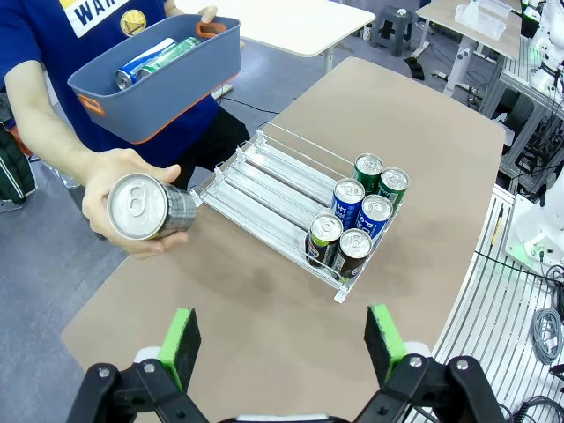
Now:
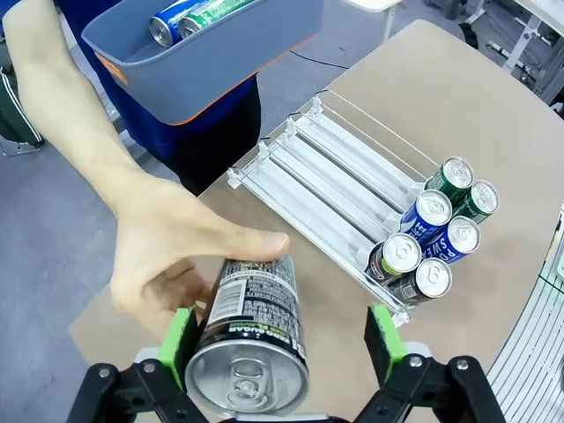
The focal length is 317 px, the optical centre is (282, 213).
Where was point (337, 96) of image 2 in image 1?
[275, 127]
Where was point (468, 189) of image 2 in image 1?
[379, 175]
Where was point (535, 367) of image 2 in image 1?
[501, 340]
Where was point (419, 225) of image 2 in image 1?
[339, 206]
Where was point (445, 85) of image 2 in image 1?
[371, 108]
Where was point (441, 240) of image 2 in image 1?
[360, 215]
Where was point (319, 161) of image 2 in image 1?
[264, 179]
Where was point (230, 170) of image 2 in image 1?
[192, 191]
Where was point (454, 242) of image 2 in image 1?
[369, 214]
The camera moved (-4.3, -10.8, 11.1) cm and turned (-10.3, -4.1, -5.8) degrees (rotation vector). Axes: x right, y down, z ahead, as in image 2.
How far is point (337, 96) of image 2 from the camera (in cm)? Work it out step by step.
In image 1: (275, 127)
Lens distortion: too large to triangulate
Estimated depth ~ 63.0 cm
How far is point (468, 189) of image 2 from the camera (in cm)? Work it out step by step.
In image 1: (379, 175)
Lens distortion: too large to triangulate
Estimated depth ~ 39.8 cm
